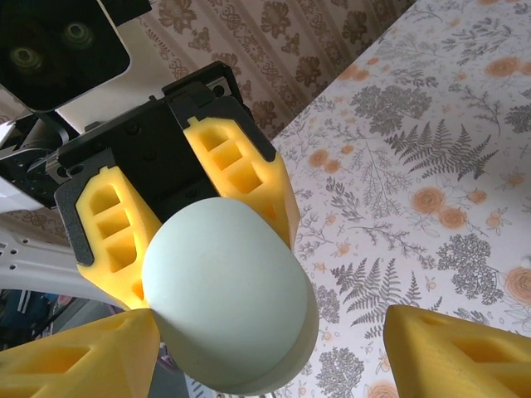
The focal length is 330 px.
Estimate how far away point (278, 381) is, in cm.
7.9
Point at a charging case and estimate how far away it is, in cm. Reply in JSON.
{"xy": [225, 290], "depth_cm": 8.1}
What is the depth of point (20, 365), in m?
0.063
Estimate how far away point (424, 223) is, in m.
0.421
